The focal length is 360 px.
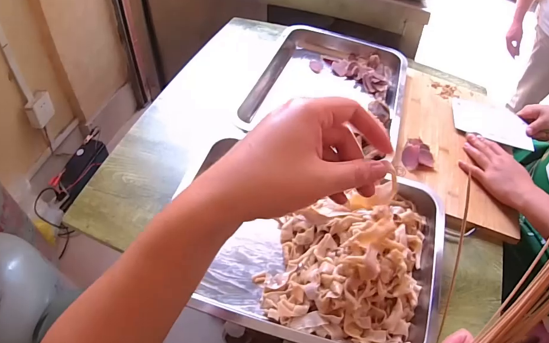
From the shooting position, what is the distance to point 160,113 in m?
0.630

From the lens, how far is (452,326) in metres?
0.396

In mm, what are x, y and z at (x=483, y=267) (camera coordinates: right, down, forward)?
(311, 136, 459)

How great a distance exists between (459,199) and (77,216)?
58.3 cm

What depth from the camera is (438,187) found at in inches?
20.62

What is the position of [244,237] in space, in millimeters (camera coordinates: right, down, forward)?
(-39, 87, 471)

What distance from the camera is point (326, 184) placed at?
0.797ft

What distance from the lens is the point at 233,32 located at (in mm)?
822

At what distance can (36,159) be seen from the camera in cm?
100.6

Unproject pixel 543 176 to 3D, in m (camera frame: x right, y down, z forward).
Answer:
(0.494, 0.002, 0.531)

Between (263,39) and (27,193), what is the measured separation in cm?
81.7

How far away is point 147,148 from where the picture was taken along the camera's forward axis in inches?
22.28

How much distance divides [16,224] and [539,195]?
99.9 centimetres

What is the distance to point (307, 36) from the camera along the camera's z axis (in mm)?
760

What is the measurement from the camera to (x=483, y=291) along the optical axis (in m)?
0.437
